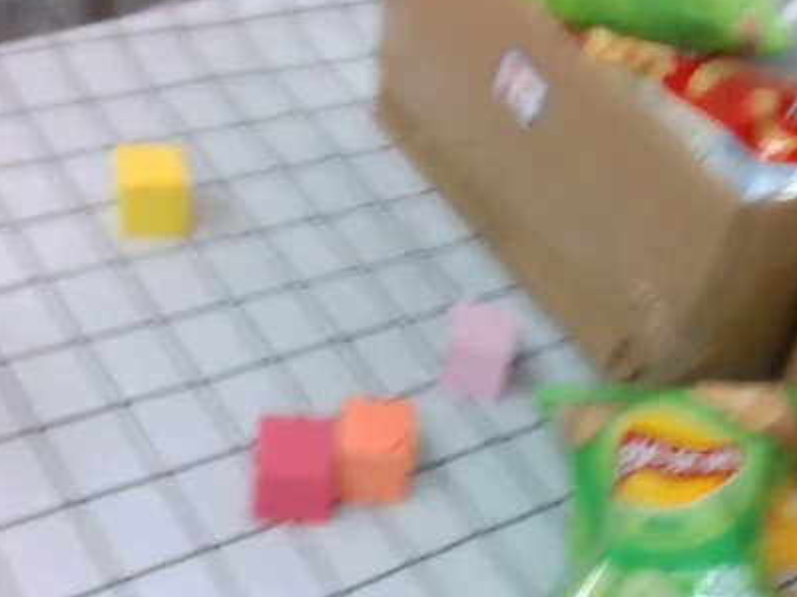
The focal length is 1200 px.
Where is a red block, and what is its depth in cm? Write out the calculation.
Position in the image: (295, 454)
Edges: (295, 416), (295, 520)
Apparent size = 520 − 416 = 104 px
True size ≈ 4.8 cm
Depth = focal length × true size / apparent size = 1200 × 4.8 / 104 = 55.4 cm
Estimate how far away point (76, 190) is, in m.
0.674
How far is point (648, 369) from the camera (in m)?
0.635
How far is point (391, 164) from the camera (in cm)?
75.4
